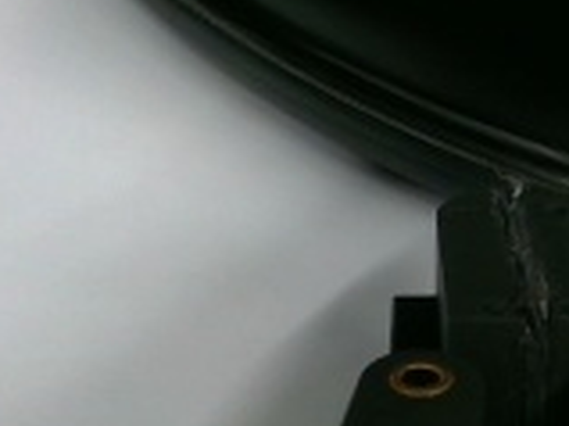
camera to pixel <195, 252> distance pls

14.7 cm

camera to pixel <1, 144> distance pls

16.2 cm

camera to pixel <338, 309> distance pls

13.8 cm

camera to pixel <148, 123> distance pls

15.8 cm

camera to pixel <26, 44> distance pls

17.0 cm

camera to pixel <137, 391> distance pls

13.8 cm

